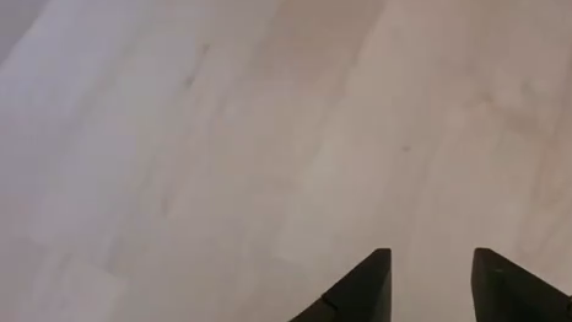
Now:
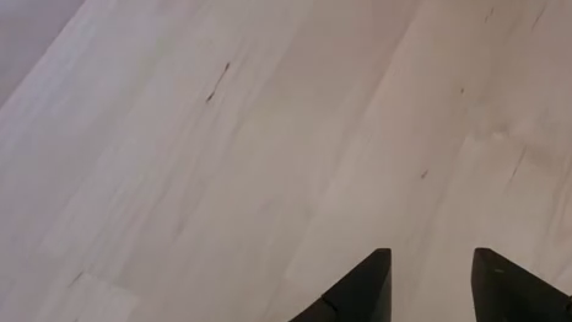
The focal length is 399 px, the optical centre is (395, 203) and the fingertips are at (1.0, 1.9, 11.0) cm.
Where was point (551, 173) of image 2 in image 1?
[535, 145]
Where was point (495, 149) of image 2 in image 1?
[479, 122]
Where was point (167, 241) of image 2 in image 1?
[150, 228]
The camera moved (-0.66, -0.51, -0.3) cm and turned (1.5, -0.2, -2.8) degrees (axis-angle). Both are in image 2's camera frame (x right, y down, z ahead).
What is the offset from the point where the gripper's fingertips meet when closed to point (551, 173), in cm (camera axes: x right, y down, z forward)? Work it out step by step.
Match in image 1: (535, 145)
Lens distortion: small
Without the rotation = (535, 145) rotated by (-1.5, 0.2, 2.8) degrees = (539, 162)
Parallax in x = 539 − 551 = -12 px
Pixels from centre = 539 − 395 = 144 px
Depth = (focal length × move right − pixels from centre × move ahead) ÷ parallax = (399 × (-0.66) − 144 × (-0.3)) ÷ (-12) = (-263.34 − (-43.2)) ÷ (-12) = -220.14 ÷ (-12) = 18.3 cm
Right of the camera = (x − centre x) × depth ÷ focal length = (551 − 395) × 18.3 ÷ 399 = 7.2 cm
Down from the camera = (y − centre y) × depth ÷ focal length = (173 − 203) × 18.3 ÷ 399 = -1.4 cm
From the fingertips = (right, down, depth) − fingertips = (7.2, -1.4, 18.3) − (1.0, 1.9, 11.0) = (6.2, -3.3, 7.3) cm
Between the fingers? no
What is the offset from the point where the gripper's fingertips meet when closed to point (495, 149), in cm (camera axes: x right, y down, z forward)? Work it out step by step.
Match in image 1: (479, 122)
Lens distortion: small
Without the rotation = (479, 122) rotated by (-1.5, 0.2, 2.8) degrees = (484, 137)
Parallax in y = 137 − 149 = -12 px
Pixels from centre = 137 − 203 = -66 px
Depth = (focal length × move down − pixels from centre × move ahead) ÷ parallax = (399 × (-0.51) − (-66) × (-0.3)) ÷ (-12) = (-203.49 − 19.8) ÷ (-12) = -223.29 ÷ (-12) = 18.6 cm
Right of the camera = (x − centre x) × depth ÷ focal length = (495 − 395) × 18.6 ÷ 399 = 4.7 cm
Down from the camera = (y − centre y) × depth ÷ focal length = (149 − 203) × 18.6 ÷ 399 = -2.5 cm
From the fingertips = (right, down, depth) − fingertips = (4.7, -2.5, 18.6) − (1.0, 1.9, 11.0) = (3.7, -4.4, 7.6) cm
Between the fingers? no
